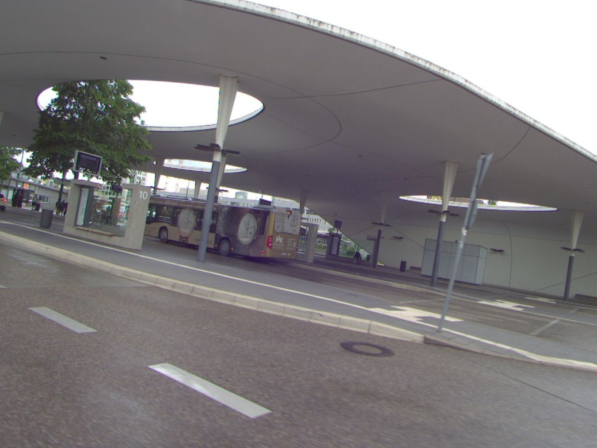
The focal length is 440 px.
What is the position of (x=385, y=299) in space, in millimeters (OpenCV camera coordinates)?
(3063, 2524, 15050)

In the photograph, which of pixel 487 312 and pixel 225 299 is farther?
pixel 487 312

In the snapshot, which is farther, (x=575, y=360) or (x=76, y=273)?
(x=76, y=273)

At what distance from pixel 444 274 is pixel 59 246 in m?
27.7

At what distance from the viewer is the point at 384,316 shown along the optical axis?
31.6ft

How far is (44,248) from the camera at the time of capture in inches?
533

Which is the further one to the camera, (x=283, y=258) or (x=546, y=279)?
(x=546, y=279)

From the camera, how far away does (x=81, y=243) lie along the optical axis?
17.4m

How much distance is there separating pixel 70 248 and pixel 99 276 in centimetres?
488

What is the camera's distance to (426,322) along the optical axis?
983cm

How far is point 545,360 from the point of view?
771cm

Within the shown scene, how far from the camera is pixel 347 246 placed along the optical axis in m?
42.2

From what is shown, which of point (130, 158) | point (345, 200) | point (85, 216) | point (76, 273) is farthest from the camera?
point (345, 200)

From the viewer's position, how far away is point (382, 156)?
2527cm

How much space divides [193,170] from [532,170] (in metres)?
36.5

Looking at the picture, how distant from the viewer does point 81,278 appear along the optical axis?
32.4ft

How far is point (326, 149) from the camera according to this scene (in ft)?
85.6

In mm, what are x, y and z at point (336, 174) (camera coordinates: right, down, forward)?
(2960, -3609, 33269)

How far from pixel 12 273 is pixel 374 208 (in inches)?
1701

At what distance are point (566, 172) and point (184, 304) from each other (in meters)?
22.0

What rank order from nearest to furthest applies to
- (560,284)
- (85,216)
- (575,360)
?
1. (575,360)
2. (85,216)
3. (560,284)

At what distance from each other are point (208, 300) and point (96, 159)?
48.6 feet

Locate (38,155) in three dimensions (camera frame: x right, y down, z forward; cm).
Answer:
(-1330, -339, 2308)
